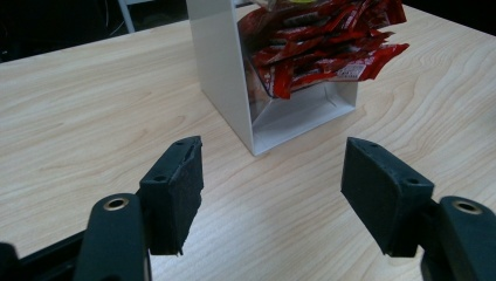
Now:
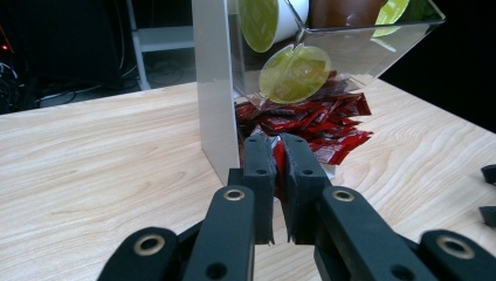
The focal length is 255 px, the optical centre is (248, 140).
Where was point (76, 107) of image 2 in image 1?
[55, 56]
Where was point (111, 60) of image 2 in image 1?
[95, 16]
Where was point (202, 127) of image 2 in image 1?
[200, 61]
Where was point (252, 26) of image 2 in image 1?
out of view
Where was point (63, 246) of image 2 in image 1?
[57, 202]
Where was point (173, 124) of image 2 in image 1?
[167, 67]
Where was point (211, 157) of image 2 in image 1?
[213, 96]
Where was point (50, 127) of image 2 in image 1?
[28, 79]
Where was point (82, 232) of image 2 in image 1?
[76, 187]
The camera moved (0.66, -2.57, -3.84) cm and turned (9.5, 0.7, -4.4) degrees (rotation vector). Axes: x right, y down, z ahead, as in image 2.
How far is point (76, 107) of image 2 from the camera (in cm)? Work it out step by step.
In image 1: (55, 56)
Lens distortion: small
Without the rotation = (55, 56) rotated by (-9.5, -0.7, 4.4) degrees = (64, 86)
Parallax in y = 86 - 107 = -21 px
Pixels from centre = 86 - 140 = -54 px
Depth = (focal length * move down - pixels from centre * move ahead) / parallax = (255 * (-2.57) - (-54) * (-3.84)) / (-21) = (-655.35 - 207.36) / (-21) = -862.71 / (-21) = 41.1 cm
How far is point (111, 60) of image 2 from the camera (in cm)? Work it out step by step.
In image 1: (95, 16)
Lens distortion: small
Without the rotation = (95, 16) rotated by (-9.5, -0.7, 4.4) degrees = (109, 54)
Parallax in y = 54 - 60 = -6 px, too small to triangulate
Depth by eye ~ 146.3 cm
